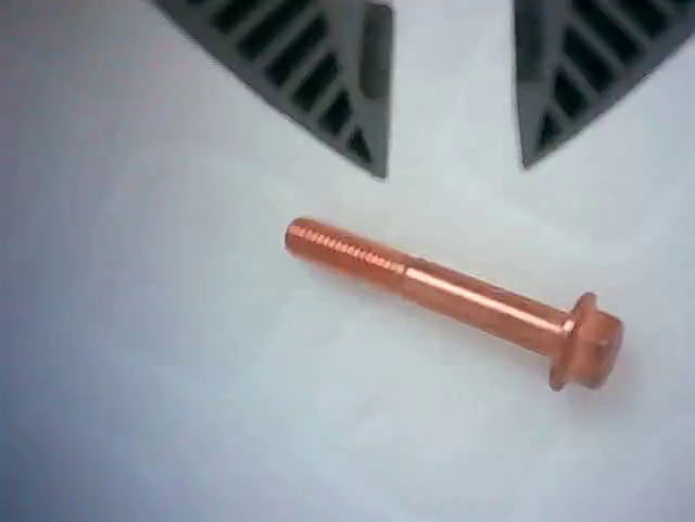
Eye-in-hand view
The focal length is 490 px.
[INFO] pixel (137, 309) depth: 23.2cm
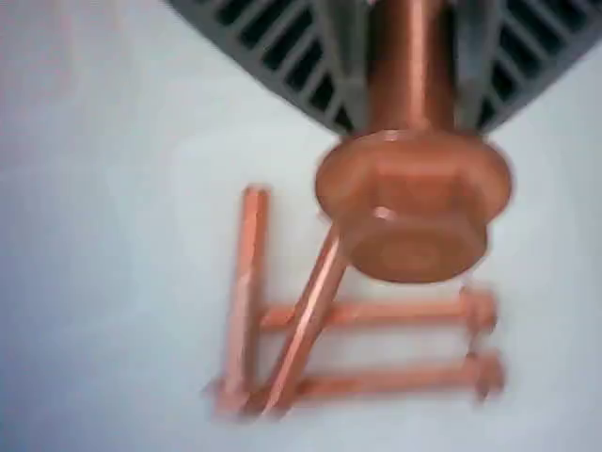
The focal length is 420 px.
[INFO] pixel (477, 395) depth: 27.5cm
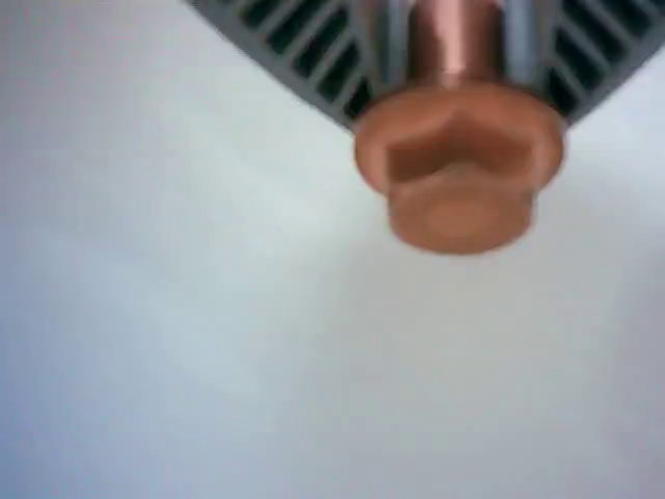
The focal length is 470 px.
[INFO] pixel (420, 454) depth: 19.2cm
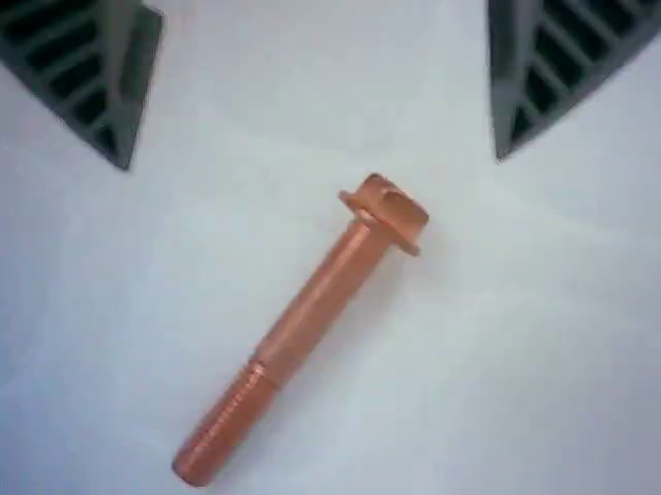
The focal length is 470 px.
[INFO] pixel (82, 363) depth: 23.8cm
